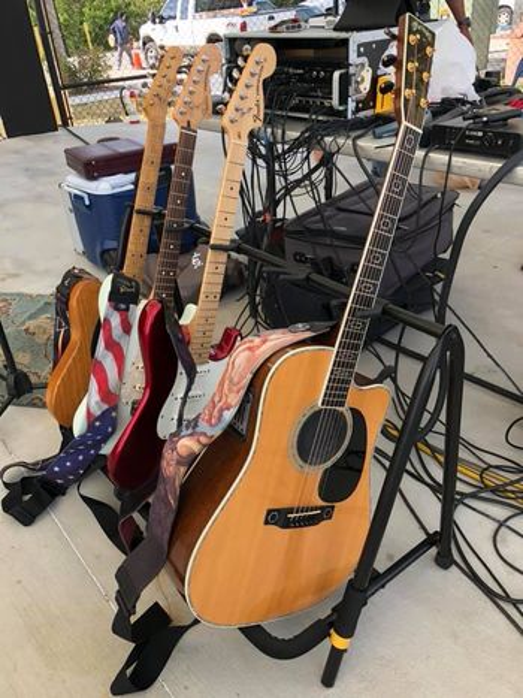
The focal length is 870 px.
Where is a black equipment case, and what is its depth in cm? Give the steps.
Position in the image: (344, 251)
Opposite edges: (262, 292), (452, 215)
Apparent span = sqrt((452 - 262)^2 + (292 - 215)^2) = 205 px
Actual span: about 61.7 cm
Distance from the camera = focal length * actual span / apparent span = 870 * 61.7 / 205 = 261.8 cm
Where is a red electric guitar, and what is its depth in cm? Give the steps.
Position in the image: (153, 319)
Opposite edges: (129, 489), (203, 47)
Apparent span = sqrt((203 - 129)^2 + (489 - 47)^2) = 448 px
Actual span: about 98.2 cm
Distance from the camera = focal length * actual span / apparent span = 870 * 98.2 / 448 = 190.7 cm
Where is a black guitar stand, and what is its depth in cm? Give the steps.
Position in the image: (407, 440)
Opposite edges: (332, 685), (428, 320)
Apparent span = sqrt((428 - 332)^2 + (685 - 320)^2) = 377 px
Actual span: about 69.5 cm
Distance from the camera = focal length * actual span / apparent span = 870 * 69.5 / 377 = 160.4 cm
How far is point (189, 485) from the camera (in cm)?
168.2
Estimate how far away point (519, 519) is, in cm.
201.0
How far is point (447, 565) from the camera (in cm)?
189.0
